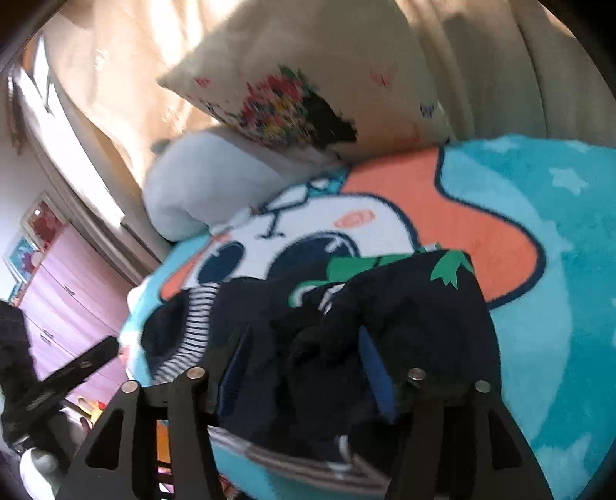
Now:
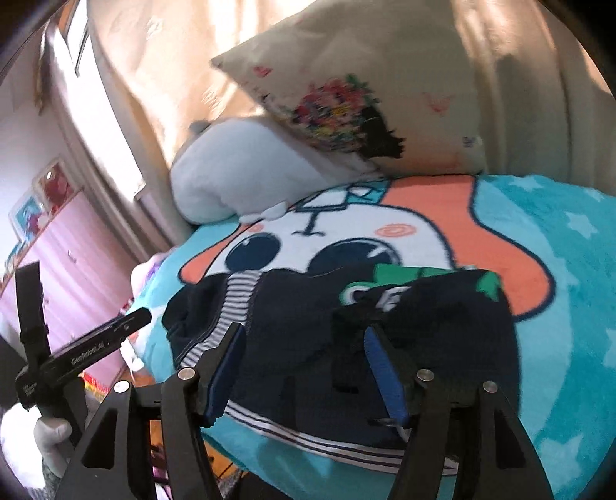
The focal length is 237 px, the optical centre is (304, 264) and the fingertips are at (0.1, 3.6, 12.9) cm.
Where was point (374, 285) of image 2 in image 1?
[323, 283]
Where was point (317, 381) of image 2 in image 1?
[279, 392]
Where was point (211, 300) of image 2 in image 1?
[181, 316]
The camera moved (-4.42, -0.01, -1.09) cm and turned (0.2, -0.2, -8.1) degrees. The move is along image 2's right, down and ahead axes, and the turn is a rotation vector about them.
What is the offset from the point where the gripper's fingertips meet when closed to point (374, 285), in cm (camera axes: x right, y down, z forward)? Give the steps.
In image 1: (323, 283)
Lens distortion: small
Without the rotation = (323, 283) rotated by (-0.2, 0.2, 8.1) degrees = (321, 286)
Parallax in x = 321 − 374 = -53 px
Pixels from centre = 321 − 304 = 17 px
Depth = (focal length × move right − pixels from centre × move ahead) / parallax = (237 × (-4.42) − 17 × (-1.09)) / (-53) = (-1047.54 − (-18.53)) / (-53) = -1029.01 / (-53) = 19.4 cm
Right of the camera ≈ 5.9 cm
Down from the camera ≈ 1.8 cm
Offset = (right, down, depth) − fingertips = (5.9, 1.8, 19.4) − (0.1, 3.6, 12.9) = (5.8, -1.8, 6.5) cm
If I closed now, would that point be between the fingertips? no
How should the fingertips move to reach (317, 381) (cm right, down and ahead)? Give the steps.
In image 1: (279, 392)
Lens distortion: too large to triangulate
Depth by eye ≈ 15.1 cm
Right of the camera ≈ 0.9 cm
Down from the camera ≈ 8.2 cm
Offset = (right, down, depth) − fingertips = (0.9, 8.2, 15.1) − (0.1, 3.6, 12.9) = (0.8, 4.6, 2.2) cm
If I closed now, would that point be between the fingertips? no
